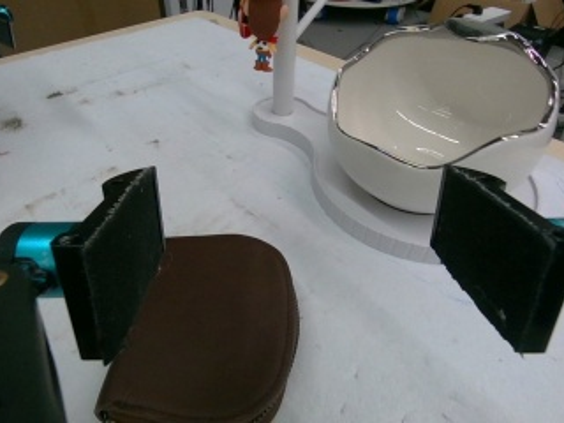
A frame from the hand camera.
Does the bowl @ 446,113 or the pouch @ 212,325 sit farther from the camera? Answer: bowl
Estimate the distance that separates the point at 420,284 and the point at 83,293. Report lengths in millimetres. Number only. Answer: 209
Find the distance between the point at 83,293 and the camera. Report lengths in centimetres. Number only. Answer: 6.9
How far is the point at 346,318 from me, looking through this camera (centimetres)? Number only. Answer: 22.1
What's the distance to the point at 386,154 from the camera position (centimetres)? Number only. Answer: 21.9
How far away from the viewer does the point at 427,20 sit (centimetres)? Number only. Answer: 279.0
